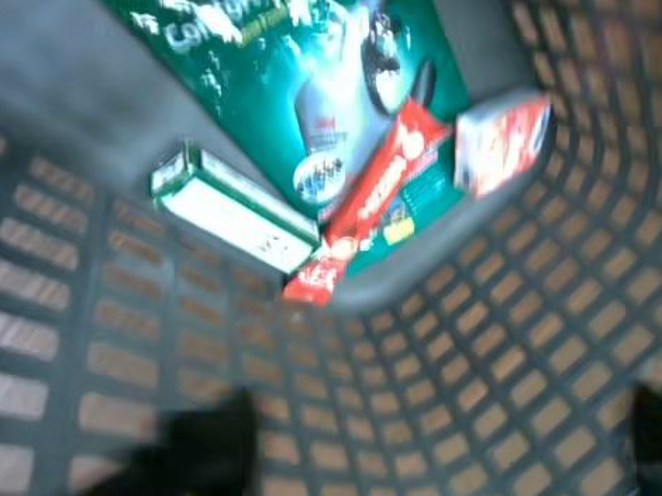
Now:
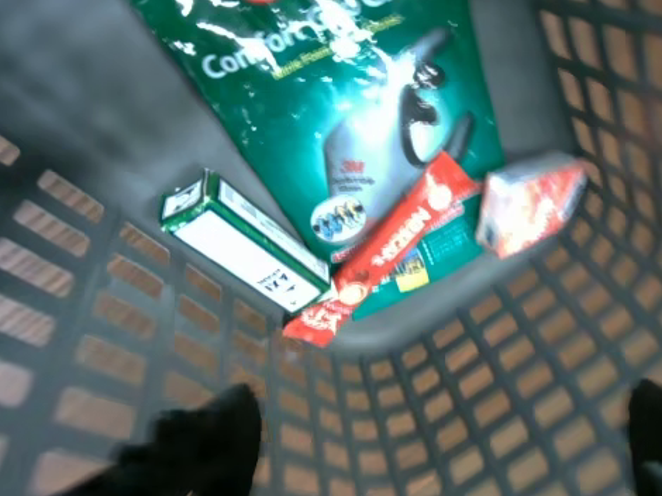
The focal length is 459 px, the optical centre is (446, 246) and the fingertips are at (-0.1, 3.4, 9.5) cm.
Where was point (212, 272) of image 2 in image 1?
[206, 242]
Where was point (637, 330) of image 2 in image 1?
[615, 247]
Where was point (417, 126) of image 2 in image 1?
[382, 77]
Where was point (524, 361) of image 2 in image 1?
[515, 293]
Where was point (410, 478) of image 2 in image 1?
[421, 412]
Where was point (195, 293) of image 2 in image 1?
[193, 263]
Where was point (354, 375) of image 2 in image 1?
[357, 328]
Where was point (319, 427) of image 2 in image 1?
[329, 375]
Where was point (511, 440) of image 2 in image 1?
[510, 365]
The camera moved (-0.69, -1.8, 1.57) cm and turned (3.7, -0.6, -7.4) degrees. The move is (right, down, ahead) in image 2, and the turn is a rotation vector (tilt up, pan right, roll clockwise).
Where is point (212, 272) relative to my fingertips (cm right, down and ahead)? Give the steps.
Same point in image 1: (206, 242)
Lens distortion: small
With the camera's turn undone = (206, 242) rotated by (-3.7, 0.6, 7.4) degrees = (213, 241)
Shift in y = 241 - 272 = -31 px
Pixels from centre = 241 - 246 = -5 px
Depth = (focal length × move down - pixels from centre × move ahead) / shift = (459 × (-1.8) - (-5) × 1.57) / (-31) = (-826.2 - (-7.85)) / (-31) = -818.35 / (-31) = 26.4 cm
Right of the camera = (x - centre x) × depth / focal length = (212 - 446) × 26.4 / 459 = -13.5 cm
Down from the camera = (y - centre y) × depth / focal length = (272 - 246) × 26.4 / 459 = 1.5 cm
From the fingertips = (right, down, depth) - fingertips = (-13.5, 1.5, 26.4) - (-0.1, 3.4, 9.5) = (-13.4, -1.9, 16.9) cm
Between the fingers? no
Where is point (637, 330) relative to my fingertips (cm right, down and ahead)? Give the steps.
Same point in image 1: (615, 247)
Lens distortion: small
With the camera's turn undone = (615, 247) rotated by (-3.7, 0.6, 7.4) degrees = (618, 299)
Shift in y = 299 - 330 = -31 px
Pixels from centre = 299 - 246 = 53 px
Depth = (focal length × move down - pixels from centre × move ahead) / shift = (459 × (-1.8) - 53 × 1.57) / (-31) = (-826.2 - 83.21) / (-31) = -909.41 / (-31) = 29.3 cm
Right of the camera = (x - centre x) × depth / focal length = (637 - 446) × 29.3 / 459 = 12.2 cm
Down from the camera = (y - centre y) × depth / focal length = (330 - 246) × 29.3 / 459 = 5.4 cm
From the fingertips = (right, down, depth) - fingertips = (12.2, 5.4, 29.3) - (-0.1, 3.4, 9.5) = (12.3, 2.0, 19.8) cm
Between the fingers? no
